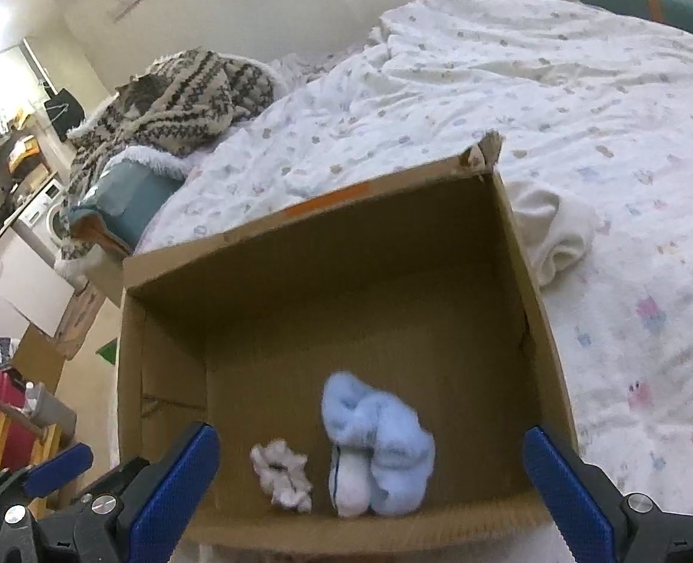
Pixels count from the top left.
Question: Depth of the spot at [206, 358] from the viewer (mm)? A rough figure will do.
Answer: About 333 millimetres.

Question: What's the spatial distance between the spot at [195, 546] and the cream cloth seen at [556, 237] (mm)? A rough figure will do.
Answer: About 393 millimetres.

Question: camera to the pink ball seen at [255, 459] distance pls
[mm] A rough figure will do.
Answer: Not in this picture.

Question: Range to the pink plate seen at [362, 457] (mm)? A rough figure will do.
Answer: No pink plate in view.

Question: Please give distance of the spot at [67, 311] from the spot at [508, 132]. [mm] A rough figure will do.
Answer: About 2975 millimetres.

